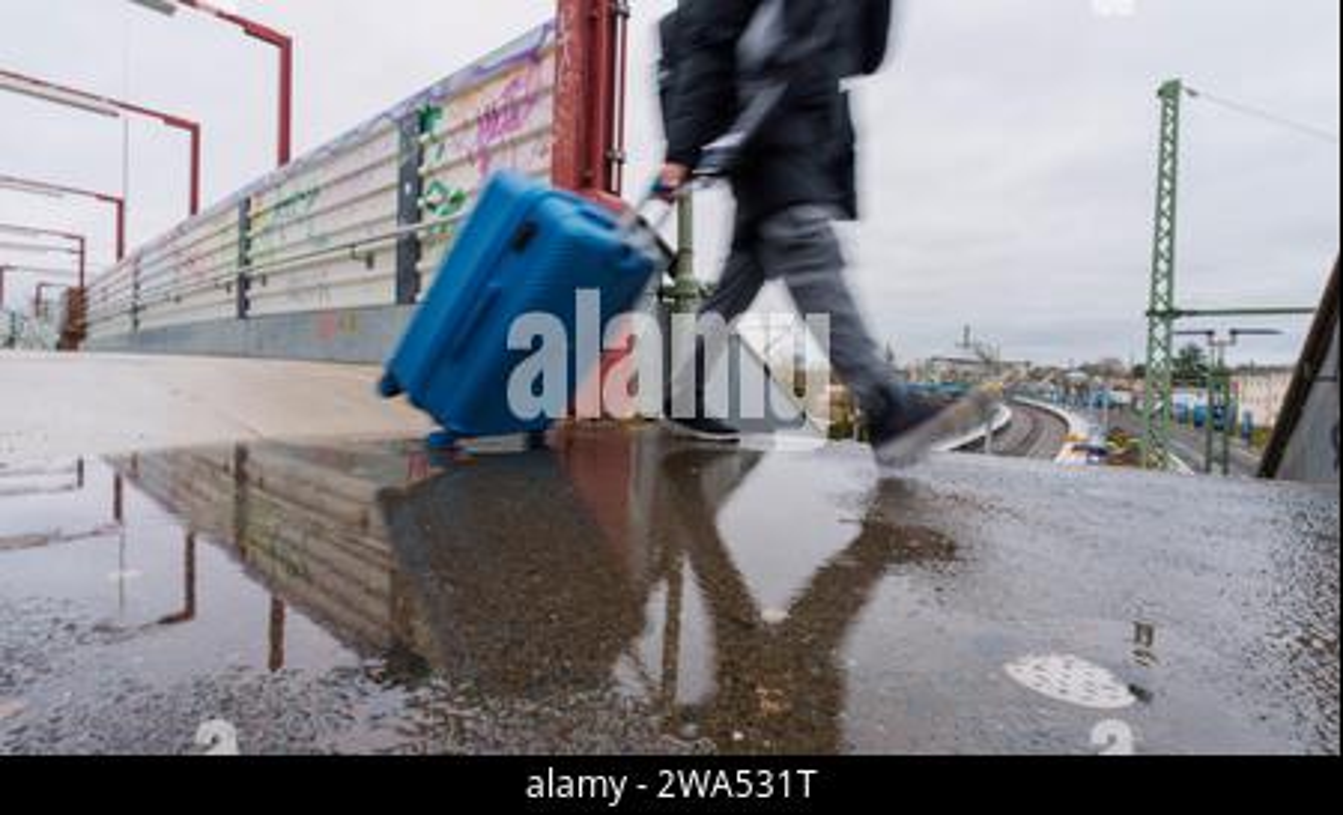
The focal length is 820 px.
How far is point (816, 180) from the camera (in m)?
1.93
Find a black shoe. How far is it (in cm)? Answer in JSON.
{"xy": [920, 422], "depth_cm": 192.3}
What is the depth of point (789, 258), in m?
1.94
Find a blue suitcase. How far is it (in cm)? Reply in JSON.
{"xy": [505, 288], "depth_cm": 214.5}
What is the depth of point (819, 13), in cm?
177.8
